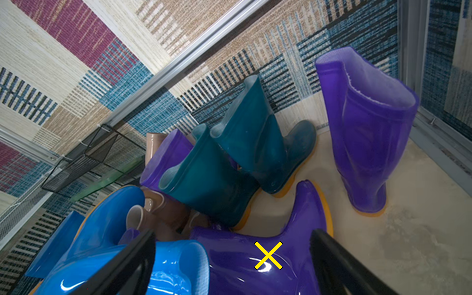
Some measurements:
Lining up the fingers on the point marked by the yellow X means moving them 6.1 centimetres right and 20.7 centimetres down.
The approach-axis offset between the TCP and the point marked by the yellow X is 12.2 centimetres.
